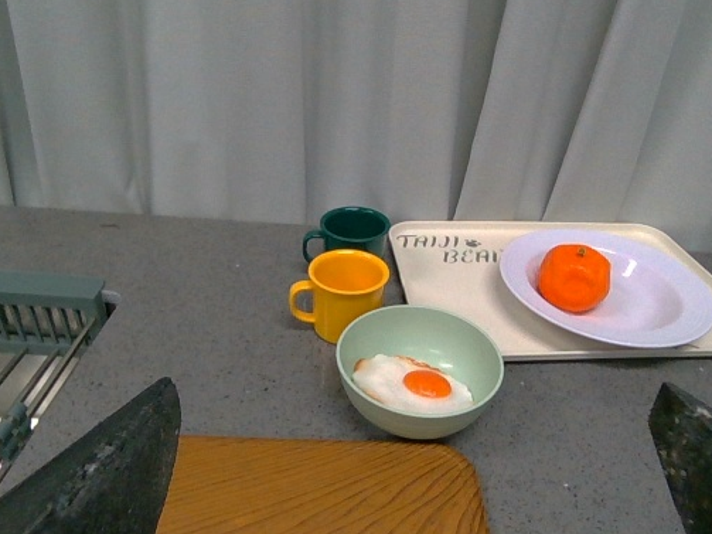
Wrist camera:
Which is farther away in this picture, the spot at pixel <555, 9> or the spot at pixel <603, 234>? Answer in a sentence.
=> My answer is the spot at pixel <603, 234>.
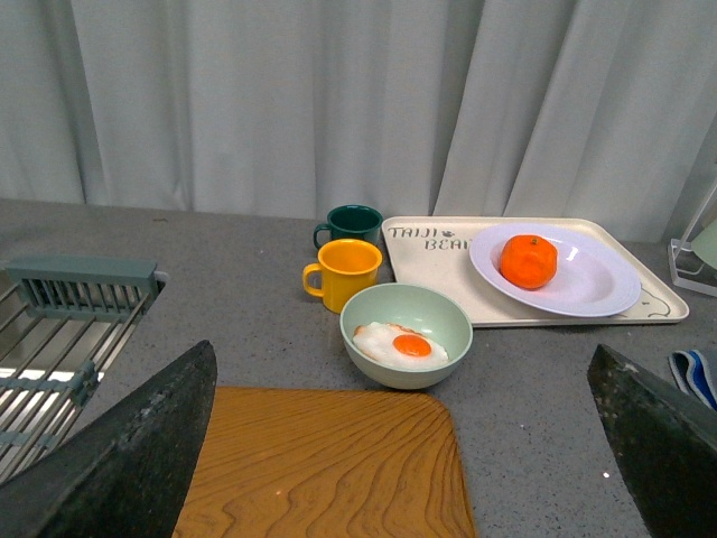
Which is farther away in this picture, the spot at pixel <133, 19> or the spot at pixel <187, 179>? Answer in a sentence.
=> My answer is the spot at pixel <187, 179>.
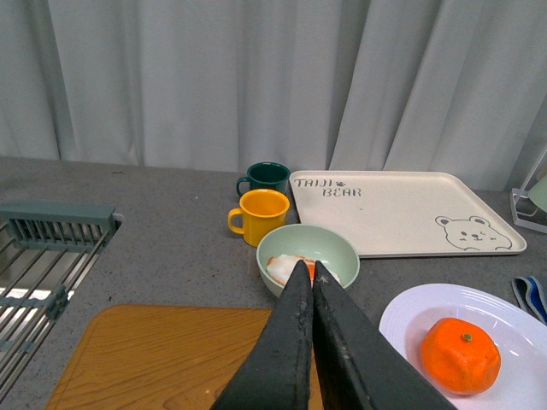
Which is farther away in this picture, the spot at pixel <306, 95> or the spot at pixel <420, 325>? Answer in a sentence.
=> My answer is the spot at pixel <306, 95>.
